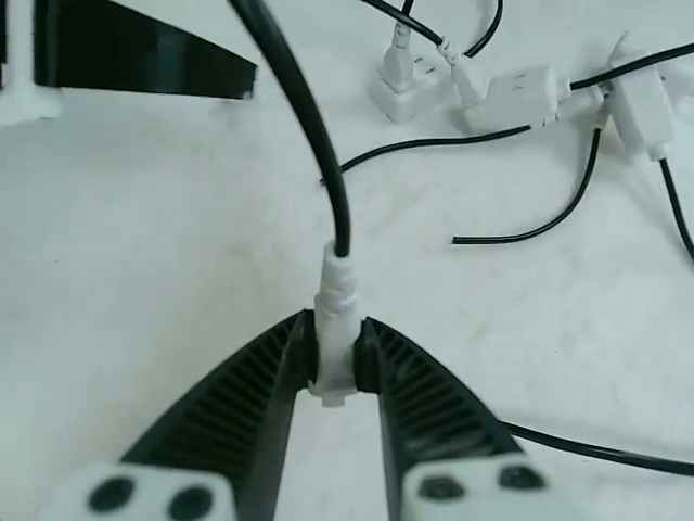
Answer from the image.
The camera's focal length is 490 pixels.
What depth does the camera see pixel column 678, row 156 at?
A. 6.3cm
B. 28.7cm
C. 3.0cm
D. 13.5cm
B
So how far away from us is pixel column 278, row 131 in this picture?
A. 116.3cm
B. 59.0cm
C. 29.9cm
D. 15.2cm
C
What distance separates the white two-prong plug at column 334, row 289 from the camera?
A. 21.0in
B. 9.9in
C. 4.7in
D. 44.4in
C
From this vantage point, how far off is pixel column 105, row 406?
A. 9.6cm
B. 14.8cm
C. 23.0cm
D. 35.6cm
C
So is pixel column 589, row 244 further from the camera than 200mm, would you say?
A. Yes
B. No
A
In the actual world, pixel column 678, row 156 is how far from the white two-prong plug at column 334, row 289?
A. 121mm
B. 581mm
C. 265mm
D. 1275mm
C
